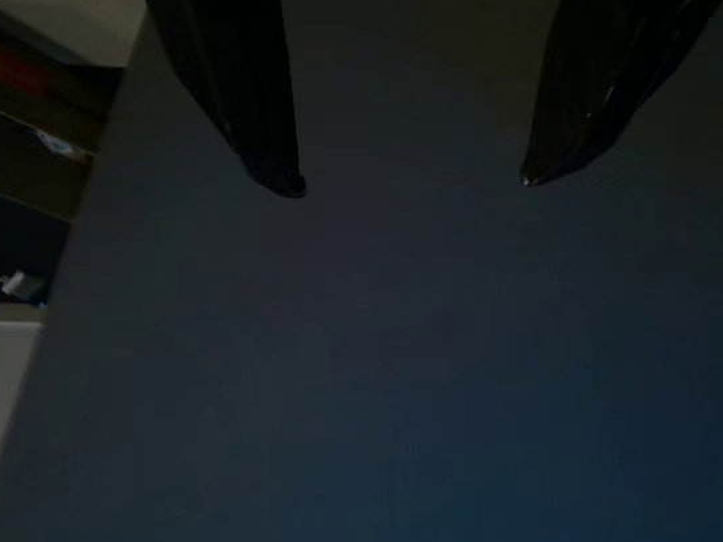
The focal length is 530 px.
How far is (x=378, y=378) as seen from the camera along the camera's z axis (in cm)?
35.0

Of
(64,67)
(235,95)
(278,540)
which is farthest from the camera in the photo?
(64,67)

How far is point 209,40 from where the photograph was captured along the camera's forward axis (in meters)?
0.07

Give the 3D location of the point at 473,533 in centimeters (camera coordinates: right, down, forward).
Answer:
(6.6, 15.4, 31.4)

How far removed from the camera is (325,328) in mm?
362

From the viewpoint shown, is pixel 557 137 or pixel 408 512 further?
pixel 408 512

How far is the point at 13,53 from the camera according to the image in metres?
1.01

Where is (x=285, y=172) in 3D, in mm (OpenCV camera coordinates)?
(-14, -19, 99)

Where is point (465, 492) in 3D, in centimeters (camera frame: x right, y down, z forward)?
(6.3, 13.4, 32.4)

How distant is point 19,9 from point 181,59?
116.8 centimetres

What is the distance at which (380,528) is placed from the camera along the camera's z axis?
0.31 m

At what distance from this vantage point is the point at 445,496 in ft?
1.06

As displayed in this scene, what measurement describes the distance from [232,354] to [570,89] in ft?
0.99

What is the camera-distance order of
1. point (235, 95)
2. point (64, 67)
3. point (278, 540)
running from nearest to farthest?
point (235, 95) < point (278, 540) < point (64, 67)

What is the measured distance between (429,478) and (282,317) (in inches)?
5.51

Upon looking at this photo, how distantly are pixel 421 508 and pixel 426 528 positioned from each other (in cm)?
1.1

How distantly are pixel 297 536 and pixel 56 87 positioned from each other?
42.39 inches

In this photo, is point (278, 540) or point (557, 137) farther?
point (278, 540)

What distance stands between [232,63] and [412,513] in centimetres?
30.3

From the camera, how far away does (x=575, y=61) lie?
0.09 m

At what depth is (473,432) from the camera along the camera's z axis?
339 mm

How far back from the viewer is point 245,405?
0.34 meters
